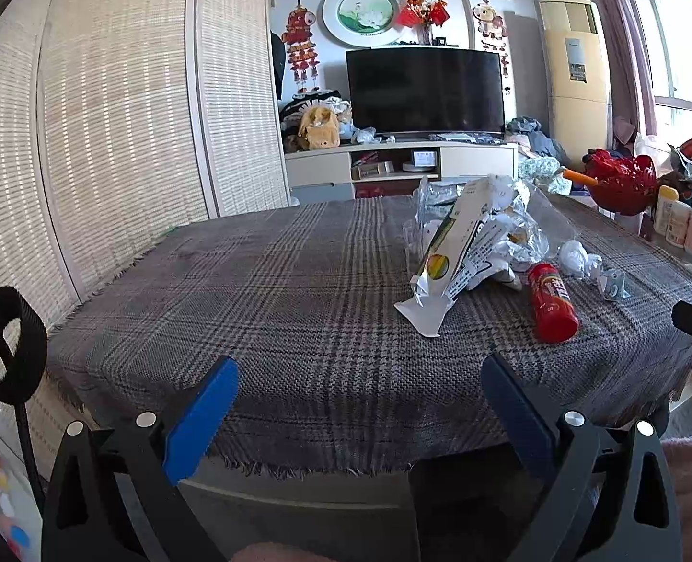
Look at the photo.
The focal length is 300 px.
the small blue-white crumpled packet at pixel (613,285) distance from lens	0.207 metres.
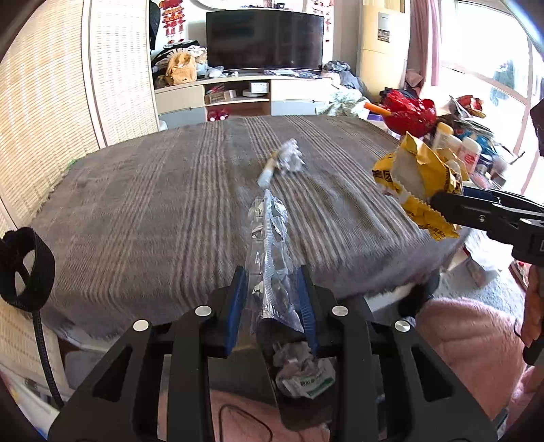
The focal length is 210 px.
the striped table cloth at pixel (153,204) distance from lens	0.265 metres.
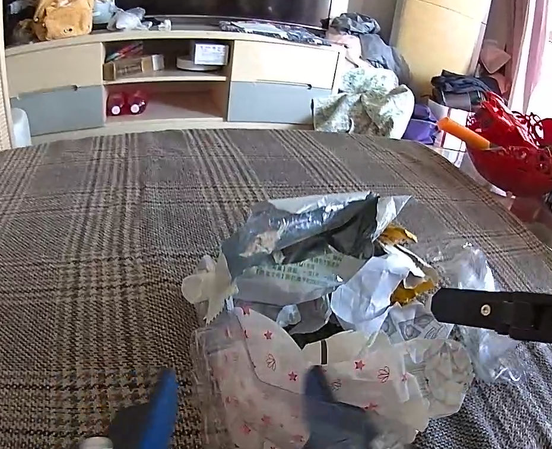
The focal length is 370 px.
the TV cabinet at pixel (171,81) distance from lens	1.501 metres.
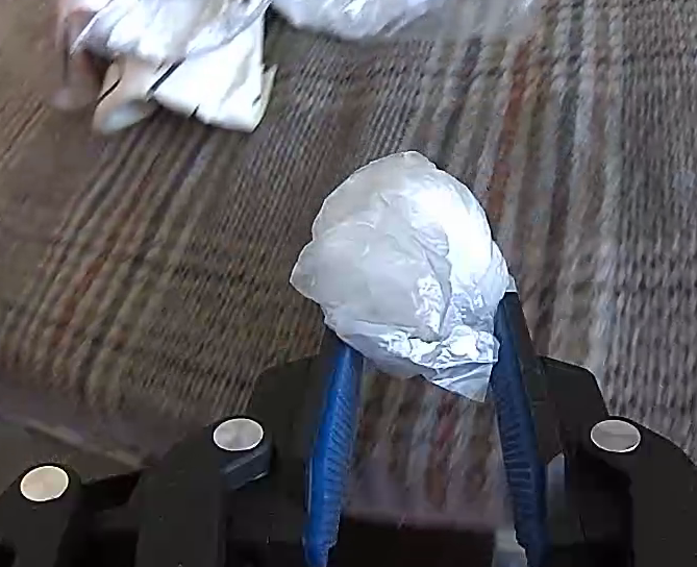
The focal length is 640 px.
the crumpled white plastic wad at pixel (400,256) distance from lens	0.111 metres.
